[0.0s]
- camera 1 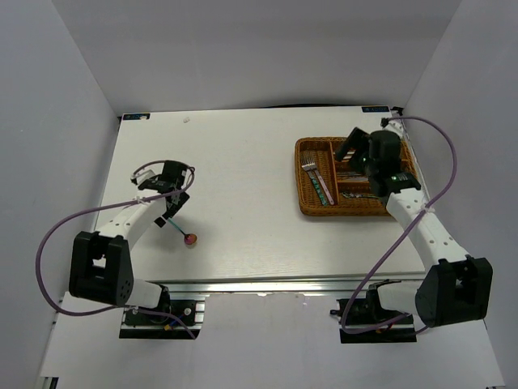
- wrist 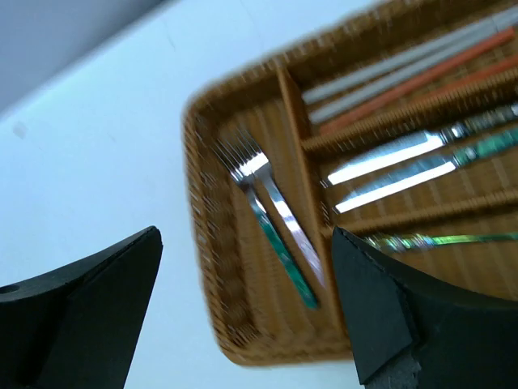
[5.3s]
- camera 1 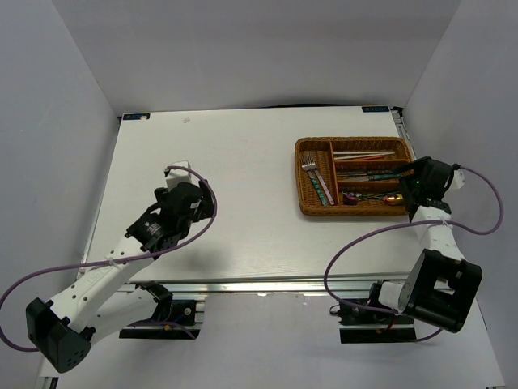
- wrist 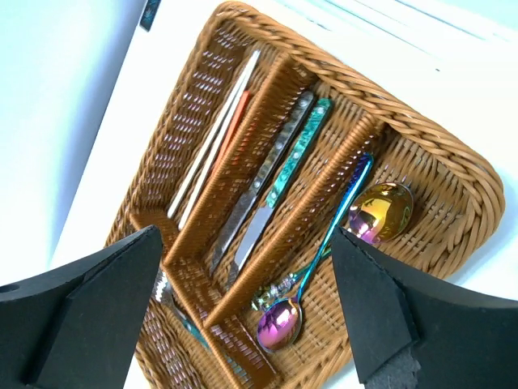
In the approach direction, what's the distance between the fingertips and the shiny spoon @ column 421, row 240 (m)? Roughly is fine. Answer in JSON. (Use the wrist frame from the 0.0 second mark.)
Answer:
{"result_m": 0.08}
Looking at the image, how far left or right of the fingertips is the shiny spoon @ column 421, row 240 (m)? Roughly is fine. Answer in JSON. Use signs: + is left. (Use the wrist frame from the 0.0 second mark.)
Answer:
{"left_m": -0.16}
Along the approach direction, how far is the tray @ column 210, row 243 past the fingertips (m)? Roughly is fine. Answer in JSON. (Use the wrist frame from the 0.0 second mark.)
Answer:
{"result_m": 0.09}
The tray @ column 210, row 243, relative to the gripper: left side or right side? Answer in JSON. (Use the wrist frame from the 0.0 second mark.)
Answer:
{"result": "left"}
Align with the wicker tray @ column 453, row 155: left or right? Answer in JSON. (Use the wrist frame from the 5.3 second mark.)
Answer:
{"result": "right"}
